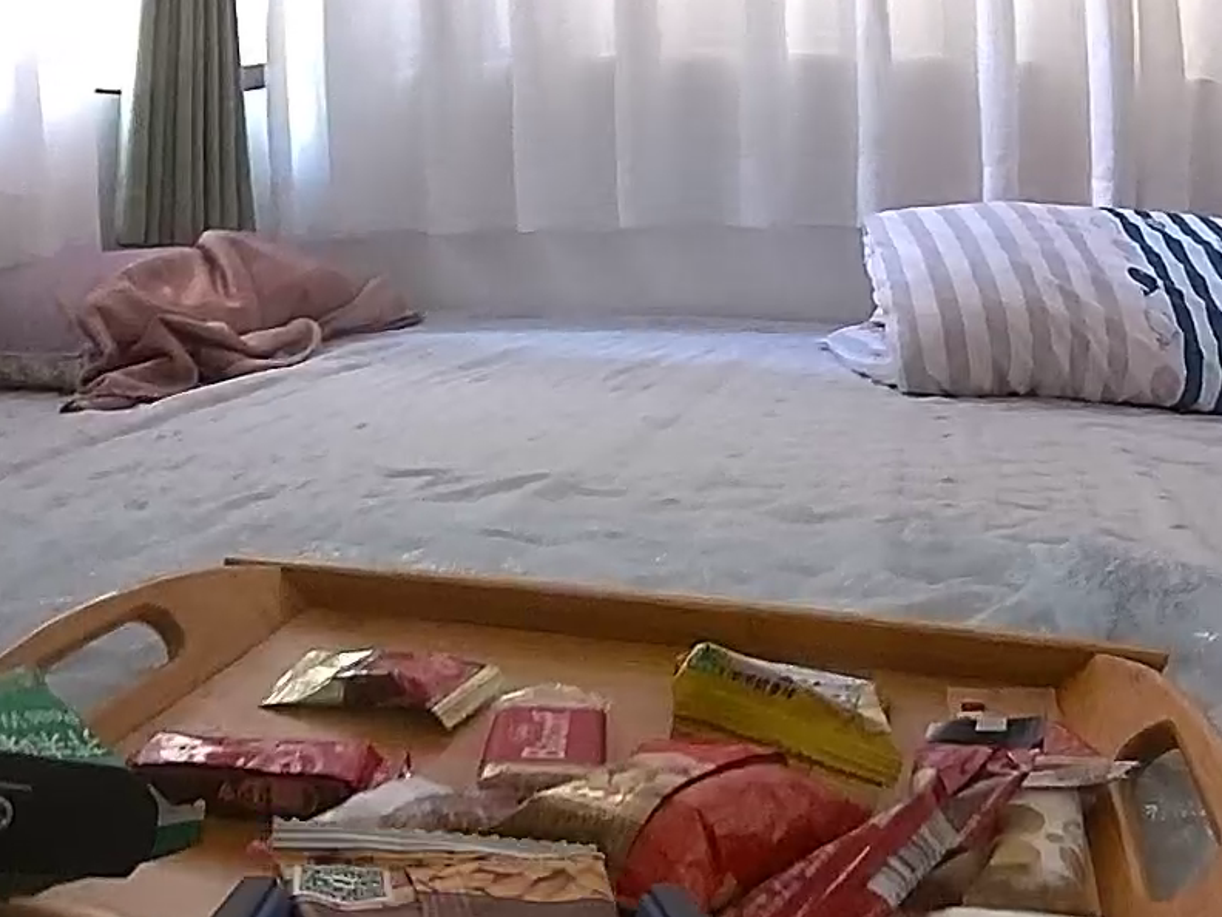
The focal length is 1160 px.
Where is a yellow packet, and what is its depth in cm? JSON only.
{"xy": [826, 718], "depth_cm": 30.4}
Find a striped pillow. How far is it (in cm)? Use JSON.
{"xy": [1202, 314], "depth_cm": 101.4}
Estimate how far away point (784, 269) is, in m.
1.588
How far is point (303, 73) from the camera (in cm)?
171.1
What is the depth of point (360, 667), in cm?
38.2
